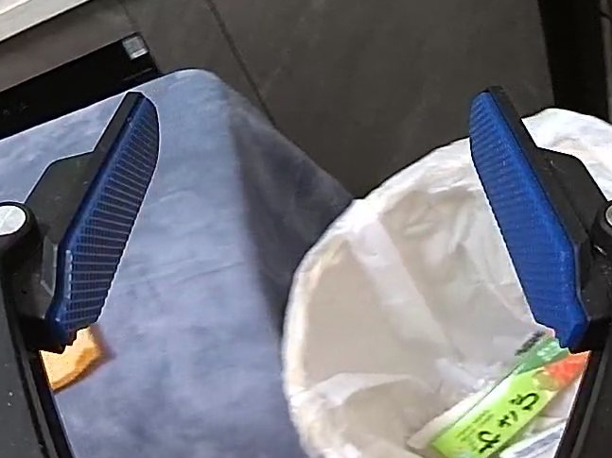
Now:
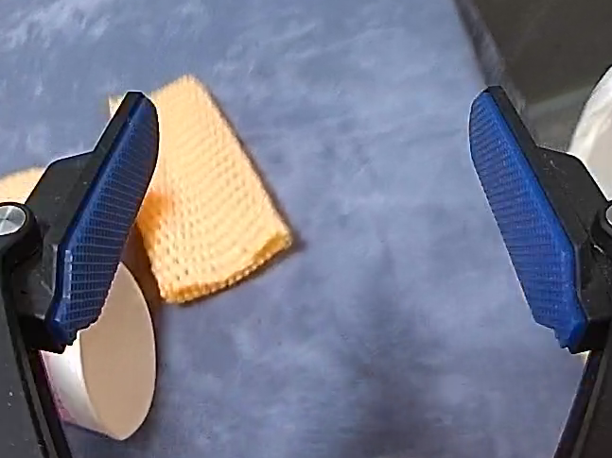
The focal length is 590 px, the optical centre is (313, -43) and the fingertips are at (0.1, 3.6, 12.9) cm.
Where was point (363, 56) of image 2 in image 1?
[162, 216]
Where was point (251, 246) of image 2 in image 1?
[72, 359]
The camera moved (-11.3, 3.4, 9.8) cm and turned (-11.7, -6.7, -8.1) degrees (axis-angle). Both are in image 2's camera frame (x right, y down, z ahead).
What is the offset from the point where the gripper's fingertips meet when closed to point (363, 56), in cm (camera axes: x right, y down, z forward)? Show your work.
Match in image 1: (162, 216)
Lens distortion: too large to triangulate
Depth ≈ 33.9 cm
Right of the camera = (x - centre x) × depth / focal length = (363 - 313) × 33.9 / 590 = 2.9 cm
Down from the camera = (y - centre y) × depth / focal length = (56 - (-43)) × 33.9 / 590 = 5.7 cm
Offset = (right, down, depth) - fingertips = (2.9, 5.7, 33.9) - (0.1, 3.6, 12.9) = (2.8, 2.1, 21.0) cm
If I closed now, would that point be between the fingertips? no
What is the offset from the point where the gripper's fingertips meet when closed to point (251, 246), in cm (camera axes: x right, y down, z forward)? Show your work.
Match in image 1: (72, 359)
Lens distortion: too large to triangulate
Depth ≈ 23.3 cm
Right of the camera ≈ -2.7 cm
Down from the camera ≈ 12.6 cm
Offset = (right, down, depth) - fingertips = (-2.7, 12.6, 23.3) - (0.1, 3.6, 12.9) = (-2.8, 9.0, 10.4) cm
If I closed now, would that point be between the fingertips? no
